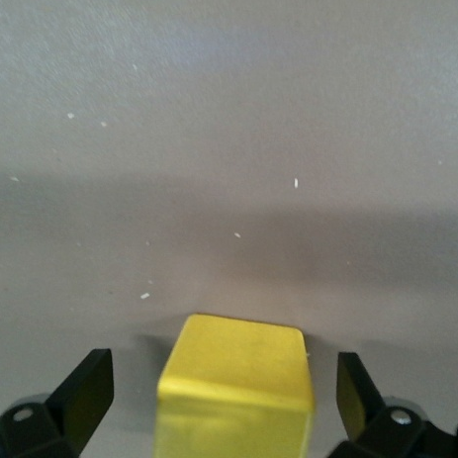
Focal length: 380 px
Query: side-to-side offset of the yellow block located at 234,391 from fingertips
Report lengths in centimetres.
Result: 0.5 cm to the right
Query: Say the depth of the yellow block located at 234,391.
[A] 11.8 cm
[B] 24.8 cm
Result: A
